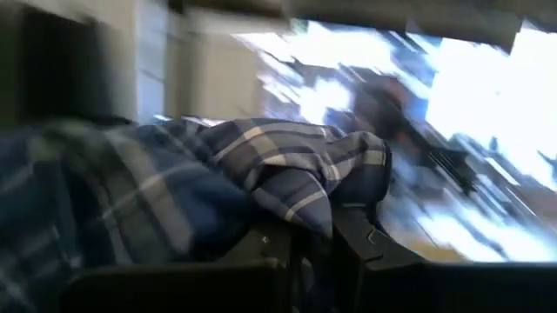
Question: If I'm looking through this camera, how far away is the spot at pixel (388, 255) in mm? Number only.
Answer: 61

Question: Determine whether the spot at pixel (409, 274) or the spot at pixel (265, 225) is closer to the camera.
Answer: spot at pixel (409, 274)

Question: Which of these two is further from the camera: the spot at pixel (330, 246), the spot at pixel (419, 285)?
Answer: spot at pixel (330, 246)

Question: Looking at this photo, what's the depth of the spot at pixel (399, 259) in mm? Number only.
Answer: 58

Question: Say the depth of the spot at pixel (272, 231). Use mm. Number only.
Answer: 74

